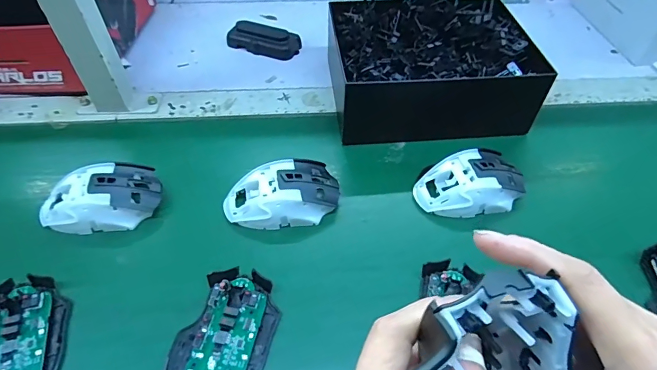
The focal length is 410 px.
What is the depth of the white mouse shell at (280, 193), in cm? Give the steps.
Edges: (223, 202), (339, 187)
True size: about 12.0 cm
Size in the image = sqrt((339 - 223)^2 + (202 - 187)^2) = 117 px
Depth = focal length * true size / size in the image = 410 * 12.0 / 117 = 42.1 cm
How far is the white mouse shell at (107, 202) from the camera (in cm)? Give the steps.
Edges: (40, 207), (162, 195)
True size: about 12.2 cm
Size in the image = sqrt((162 - 40)^2 + (207 - 195)^2) = 123 px
Depth = focal length * true size / size in the image = 410 * 12.2 / 123 = 40.7 cm
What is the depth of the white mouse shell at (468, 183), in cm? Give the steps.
Edges: (412, 192), (522, 175)
True size: about 11.8 cm
Size in the image = sqrt((522 - 412)^2 + (192 - 175)^2) = 111 px
Depth = focal length * true size / size in the image = 410 * 11.8 / 111 = 43.6 cm
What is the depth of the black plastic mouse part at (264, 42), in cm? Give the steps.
Edges: (228, 31), (300, 49)
True size: about 10.9 cm
Size in the image = sqrt((300 - 228)^2 + (49 - 31)^2) = 74 px
Depth = focal length * true size / size in the image = 410 * 10.9 / 74 = 60.4 cm
